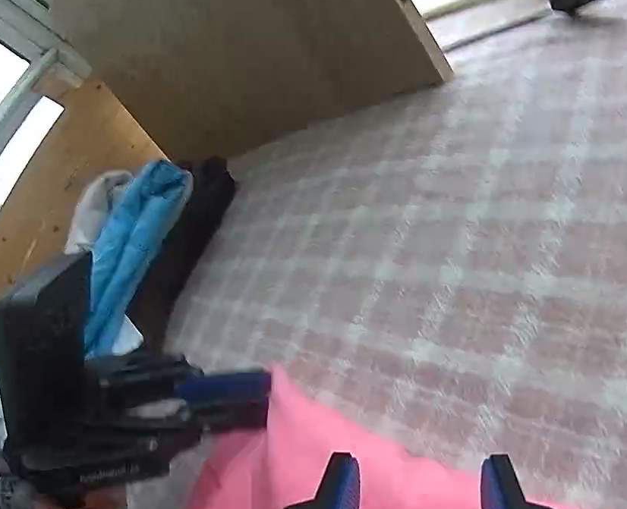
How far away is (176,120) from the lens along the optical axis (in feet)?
2.106

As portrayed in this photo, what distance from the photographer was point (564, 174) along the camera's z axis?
205mm

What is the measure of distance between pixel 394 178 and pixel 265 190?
0.189m

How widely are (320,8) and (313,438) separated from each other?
32.8 cm

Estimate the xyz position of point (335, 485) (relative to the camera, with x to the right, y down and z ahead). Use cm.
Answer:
(0.3, 5.2, 9.8)

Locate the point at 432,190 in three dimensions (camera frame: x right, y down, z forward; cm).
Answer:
(6.9, -3.9, 27.2)

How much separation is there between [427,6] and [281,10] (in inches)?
6.26

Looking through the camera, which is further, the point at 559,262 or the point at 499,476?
the point at 559,262

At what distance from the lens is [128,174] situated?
47.9 cm

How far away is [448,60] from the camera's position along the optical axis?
36.7cm

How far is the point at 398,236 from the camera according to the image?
268 mm

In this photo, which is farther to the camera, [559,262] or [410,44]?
[410,44]

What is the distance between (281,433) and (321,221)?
16.7 centimetres

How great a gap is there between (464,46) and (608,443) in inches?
13.73

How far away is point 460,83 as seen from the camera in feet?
1.085

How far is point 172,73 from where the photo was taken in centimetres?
55.8

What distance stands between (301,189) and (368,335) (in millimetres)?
197

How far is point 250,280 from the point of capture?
1.235 ft

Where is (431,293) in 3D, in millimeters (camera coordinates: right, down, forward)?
(57, 18, 222)

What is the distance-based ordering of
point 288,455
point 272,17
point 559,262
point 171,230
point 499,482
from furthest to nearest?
point 171,230 → point 272,17 → point 288,455 → point 559,262 → point 499,482

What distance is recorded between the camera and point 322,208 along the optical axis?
35.7 centimetres

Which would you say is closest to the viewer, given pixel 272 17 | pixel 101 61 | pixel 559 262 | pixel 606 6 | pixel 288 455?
pixel 559 262

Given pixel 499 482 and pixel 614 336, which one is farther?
pixel 614 336
